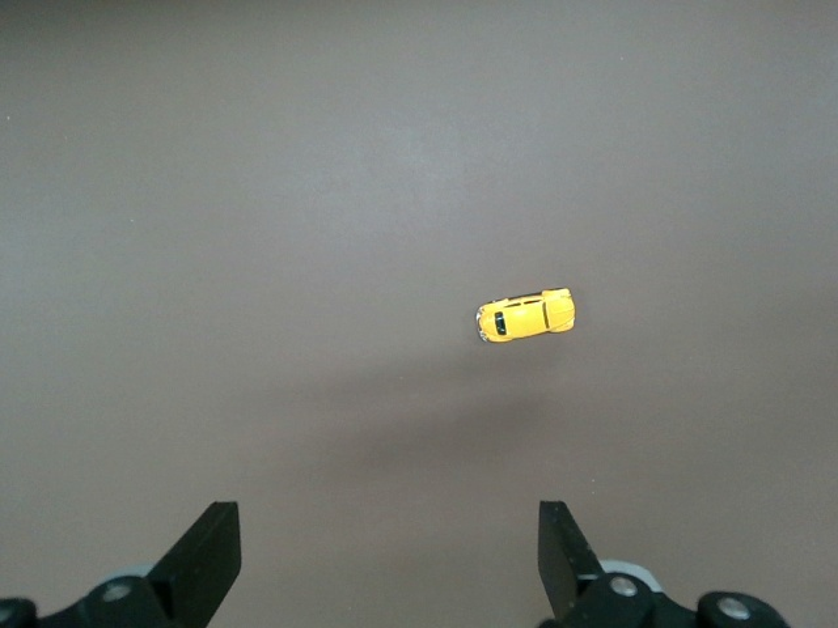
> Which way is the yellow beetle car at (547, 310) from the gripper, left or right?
Right.
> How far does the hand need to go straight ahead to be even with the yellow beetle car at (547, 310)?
39.0 cm.
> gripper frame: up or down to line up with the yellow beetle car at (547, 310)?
Up.
